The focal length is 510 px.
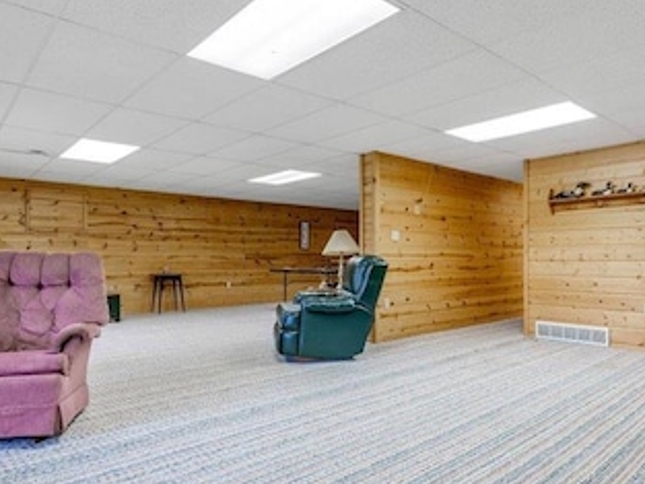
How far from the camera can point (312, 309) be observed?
446cm

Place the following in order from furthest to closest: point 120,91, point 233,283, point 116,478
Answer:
point 233,283 → point 120,91 → point 116,478

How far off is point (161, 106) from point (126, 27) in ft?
4.73

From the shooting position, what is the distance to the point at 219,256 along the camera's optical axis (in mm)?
10245

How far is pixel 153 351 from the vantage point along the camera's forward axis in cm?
535

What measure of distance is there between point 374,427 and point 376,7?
2.19m

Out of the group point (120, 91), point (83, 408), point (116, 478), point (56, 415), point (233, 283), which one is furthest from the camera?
point (233, 283)

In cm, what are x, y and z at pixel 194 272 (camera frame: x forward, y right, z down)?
(992, -234, 63)

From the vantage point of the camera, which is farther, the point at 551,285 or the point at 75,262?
the point at 551,285

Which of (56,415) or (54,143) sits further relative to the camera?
(54,143)

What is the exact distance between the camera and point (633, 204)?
16.2 ft

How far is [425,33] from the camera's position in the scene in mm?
2746

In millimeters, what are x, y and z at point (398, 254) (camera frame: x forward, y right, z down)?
(5965, 951, 166)

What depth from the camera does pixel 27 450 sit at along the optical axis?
2.60 metres

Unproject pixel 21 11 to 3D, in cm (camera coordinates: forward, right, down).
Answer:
(268, -142, -110)

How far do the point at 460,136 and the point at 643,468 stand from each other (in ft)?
11.7

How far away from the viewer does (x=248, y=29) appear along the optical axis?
2.83 m

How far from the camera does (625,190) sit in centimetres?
497

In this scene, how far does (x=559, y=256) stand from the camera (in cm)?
558

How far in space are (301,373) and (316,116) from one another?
7.14 feet

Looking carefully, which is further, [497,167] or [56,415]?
[497,167]

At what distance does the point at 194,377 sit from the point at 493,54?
3.17 metres

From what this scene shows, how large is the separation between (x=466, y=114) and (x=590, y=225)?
88.0 inches
